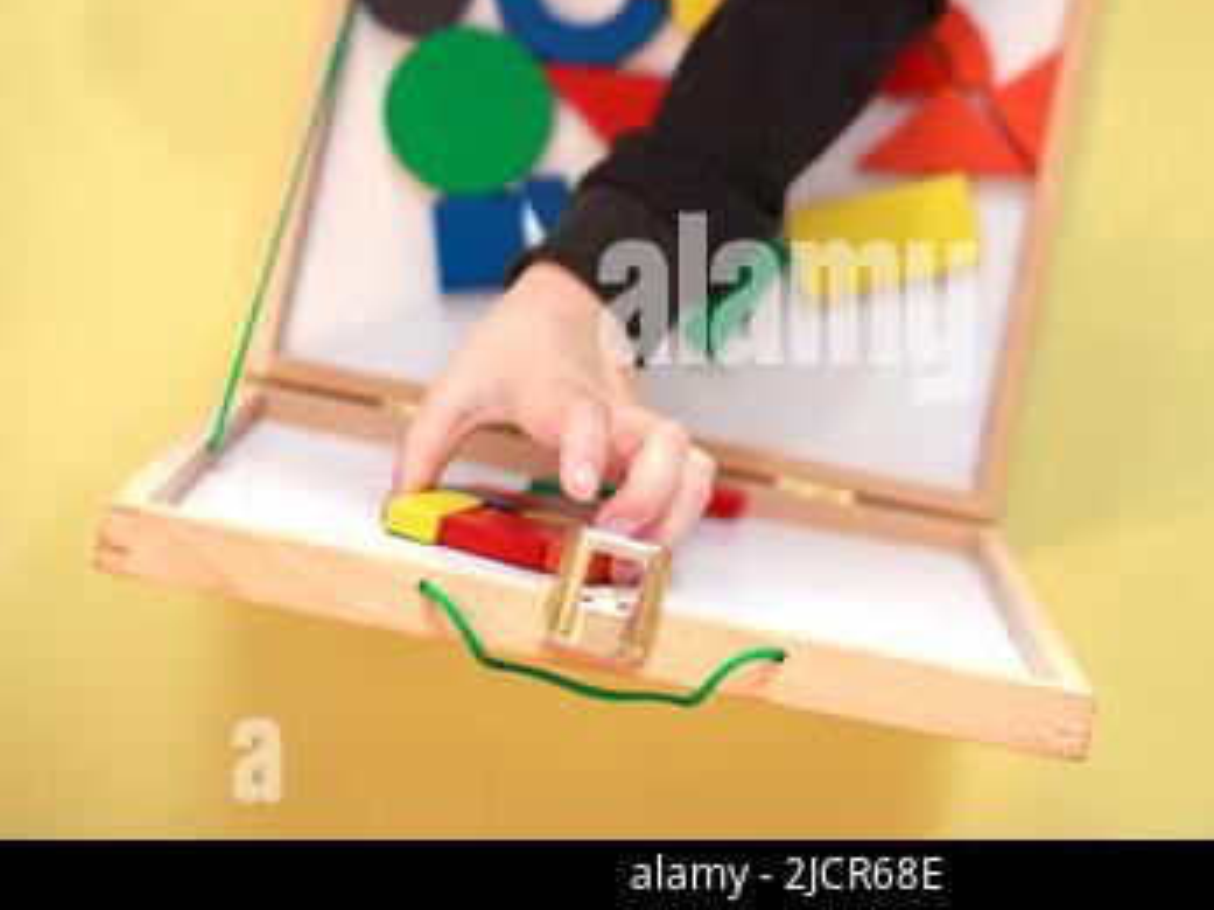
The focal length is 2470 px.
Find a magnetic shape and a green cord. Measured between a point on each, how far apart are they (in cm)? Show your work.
Magnetic shape: at (883, 236), depth ≈ 78.8 cm
Green cord: at (281, 229), depth ≈ 75.7 cm
Offset in the image plane ≈ 18.6 cm
Depth offset = 78.8 − 75.7 = 3.1 cm
Total distance = √(offset in the image plane² + depth offset²) = √(18.6² + 3.1²) = 18.9 cm
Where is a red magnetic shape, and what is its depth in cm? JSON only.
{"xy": [949, 141], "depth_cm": 78.7}
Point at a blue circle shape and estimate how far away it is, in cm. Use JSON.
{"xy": [575, 33], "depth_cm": 78.5}
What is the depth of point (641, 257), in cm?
70.5
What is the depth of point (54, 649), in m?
0.818
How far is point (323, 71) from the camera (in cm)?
78.2
